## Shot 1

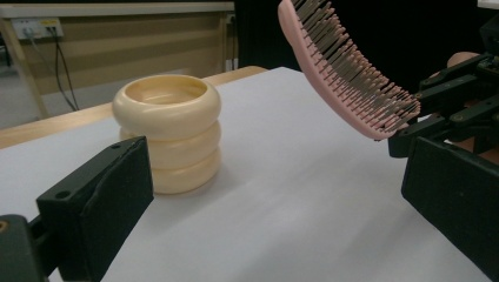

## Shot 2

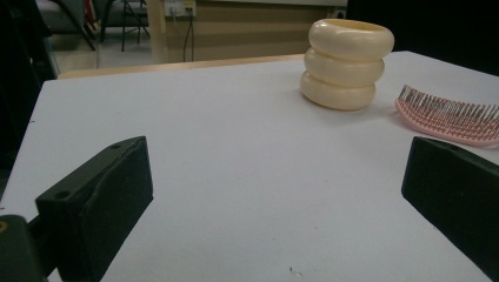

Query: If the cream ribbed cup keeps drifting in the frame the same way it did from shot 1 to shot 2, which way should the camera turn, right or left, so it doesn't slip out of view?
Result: Right
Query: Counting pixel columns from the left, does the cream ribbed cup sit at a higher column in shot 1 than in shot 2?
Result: No
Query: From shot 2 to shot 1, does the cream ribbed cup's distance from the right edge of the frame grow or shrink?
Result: Grow
